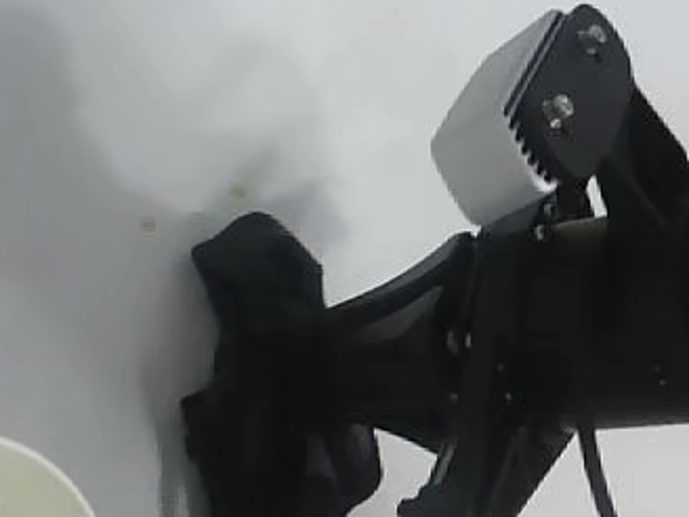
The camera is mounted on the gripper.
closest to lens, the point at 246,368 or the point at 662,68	The point at 246,368
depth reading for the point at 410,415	29.3 cm
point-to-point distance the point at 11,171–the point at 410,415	13.3 cm
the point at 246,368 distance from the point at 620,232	12.5 cm
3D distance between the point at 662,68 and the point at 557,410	39.5 cm
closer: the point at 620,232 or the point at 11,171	The point at 620,232
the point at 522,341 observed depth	26.3 cm
